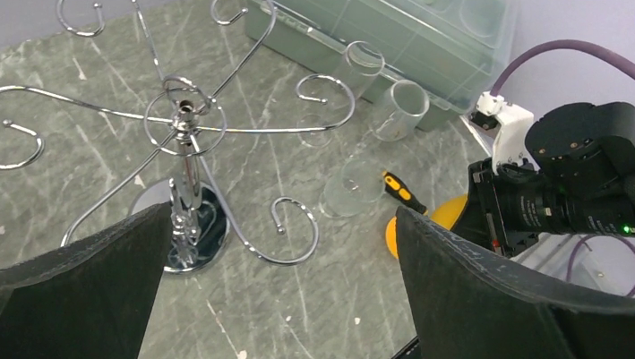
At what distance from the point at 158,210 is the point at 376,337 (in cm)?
52.9

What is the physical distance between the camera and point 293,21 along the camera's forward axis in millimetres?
603

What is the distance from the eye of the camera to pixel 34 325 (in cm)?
7.1

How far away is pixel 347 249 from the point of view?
2.048 feet

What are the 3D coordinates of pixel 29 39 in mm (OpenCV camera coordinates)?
(-451, -219, 570)

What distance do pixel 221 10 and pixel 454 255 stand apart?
28.69 inches

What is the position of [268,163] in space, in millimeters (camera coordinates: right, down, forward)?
(-81, -27, 631)

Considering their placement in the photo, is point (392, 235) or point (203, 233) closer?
point (203, 233)

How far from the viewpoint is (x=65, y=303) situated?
0.267ft

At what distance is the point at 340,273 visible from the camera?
607 millimetres

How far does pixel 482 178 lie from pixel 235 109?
1.346 feet

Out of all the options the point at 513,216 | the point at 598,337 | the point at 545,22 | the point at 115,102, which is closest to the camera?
the point at 598,337

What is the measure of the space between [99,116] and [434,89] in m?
0.532

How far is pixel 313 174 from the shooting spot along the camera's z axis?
2.136 ft

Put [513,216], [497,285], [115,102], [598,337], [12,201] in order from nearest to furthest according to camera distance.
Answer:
[598,337] → [497,285] → [513,216] → [12,201] → [115,102]

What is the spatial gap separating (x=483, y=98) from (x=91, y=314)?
0.390 metres

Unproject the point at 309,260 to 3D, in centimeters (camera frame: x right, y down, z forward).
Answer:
(-1.3, 12.5, 59.8)

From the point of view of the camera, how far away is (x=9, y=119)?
20.61 inches

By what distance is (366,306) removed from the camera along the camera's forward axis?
0.602 m

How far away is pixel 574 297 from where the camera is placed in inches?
2.68

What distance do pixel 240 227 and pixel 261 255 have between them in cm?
5.4

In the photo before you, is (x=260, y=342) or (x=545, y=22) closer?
(x=260, y=342)

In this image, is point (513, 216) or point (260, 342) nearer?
point (513, 216)
